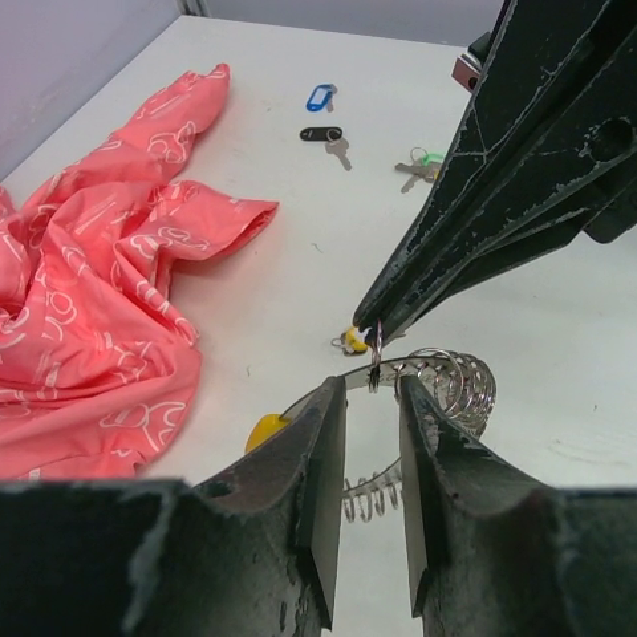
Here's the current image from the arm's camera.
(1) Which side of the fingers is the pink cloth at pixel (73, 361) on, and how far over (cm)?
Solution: Left: 21.7 centimeters
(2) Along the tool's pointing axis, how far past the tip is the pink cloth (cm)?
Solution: 13.4 centimeters
